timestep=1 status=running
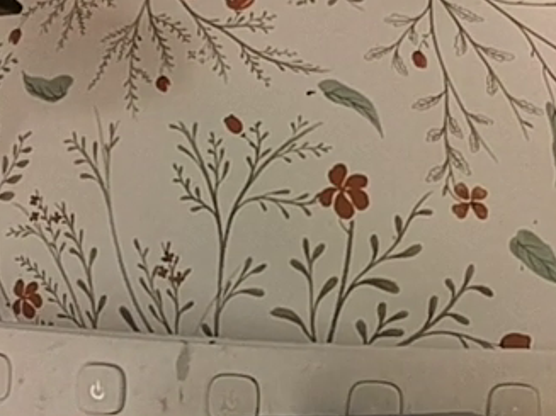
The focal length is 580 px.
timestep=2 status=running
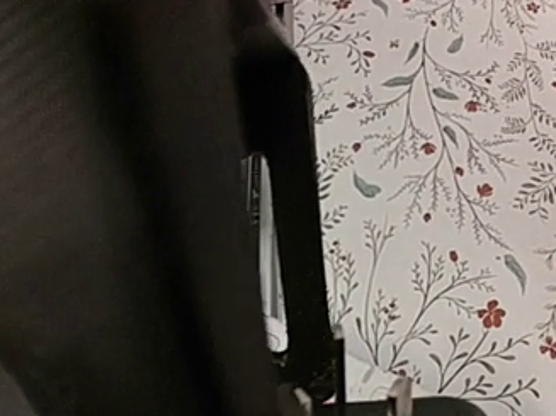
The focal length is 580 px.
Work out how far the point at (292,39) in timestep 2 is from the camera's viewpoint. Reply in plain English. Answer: From the lens, the point at (292,39) in timestep 2 is about 0.540 metres away.
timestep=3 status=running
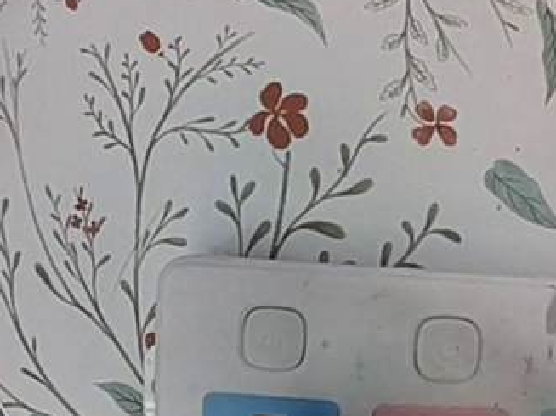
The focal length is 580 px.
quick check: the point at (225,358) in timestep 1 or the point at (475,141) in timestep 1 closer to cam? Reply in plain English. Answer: Comparing the point at (225,358) in timestep 1 with the point at (475,141) in timestep 1, the nearer to the camera is the point at (225,358) in timestep 1.
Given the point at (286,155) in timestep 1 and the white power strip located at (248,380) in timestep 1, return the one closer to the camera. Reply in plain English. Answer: Comparing how far the point at (286,155) in timestep 1 and the white power strip located at (248,380) in timestep 1 are from the camera, the nearer is the white power strip located at (248,380) in timestep 1.
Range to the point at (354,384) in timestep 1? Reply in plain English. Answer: Looking through the camera, the point at (354,384) in timestep 1 is about 0.161 metres away.
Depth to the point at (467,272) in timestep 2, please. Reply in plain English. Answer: Looking through the camera, the point at (467,272) in timestep 2 is about 0.386 metres away.
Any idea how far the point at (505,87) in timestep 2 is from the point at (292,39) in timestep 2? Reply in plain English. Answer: The segment joining the point at (505,87) in timestep 2 and the point at (292,39) in timestep 2 has a length of 0.203 metres.
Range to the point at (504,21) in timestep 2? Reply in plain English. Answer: From where the picture was taken, the point at (504,21) in timestep 2 is about 0.494 metres away.
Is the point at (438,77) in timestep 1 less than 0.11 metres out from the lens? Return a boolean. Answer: False
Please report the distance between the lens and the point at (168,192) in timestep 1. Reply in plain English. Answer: From the lens, the point at (168,192) in timestep 1 is about 0.217 metres away.
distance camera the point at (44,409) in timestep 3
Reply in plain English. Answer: The range from the camera to the point at (44,409) in timestep 3 is 0.175 metres.
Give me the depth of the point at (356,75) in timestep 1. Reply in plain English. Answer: From the lens, the point at (356,75) in timestep 1 is about 0.224 metres away.
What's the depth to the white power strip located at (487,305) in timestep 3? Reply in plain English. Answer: The camera is separated from the white power strip located at (487,305) in timestep 3 by 0.130 metres.
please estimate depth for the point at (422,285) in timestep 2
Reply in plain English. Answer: The distance from the camera to the point at (422,285) in timestep 2 is 0.389 metres.
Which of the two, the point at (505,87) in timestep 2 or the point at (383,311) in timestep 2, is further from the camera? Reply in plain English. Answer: Out of the point at (505,87) in timestep 2 and the point at (383,311) in timestep 2, the one further from the camera is the point at (505,87) in timestep 2.
